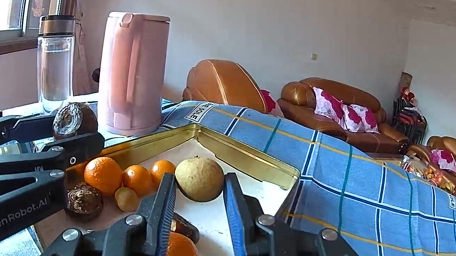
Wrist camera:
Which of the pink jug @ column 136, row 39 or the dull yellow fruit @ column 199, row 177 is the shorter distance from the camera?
The dull yellow fruit.
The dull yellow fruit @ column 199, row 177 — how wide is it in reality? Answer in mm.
25 millimetres.
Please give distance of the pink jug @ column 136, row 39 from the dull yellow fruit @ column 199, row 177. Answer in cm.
26.8 centimetres.
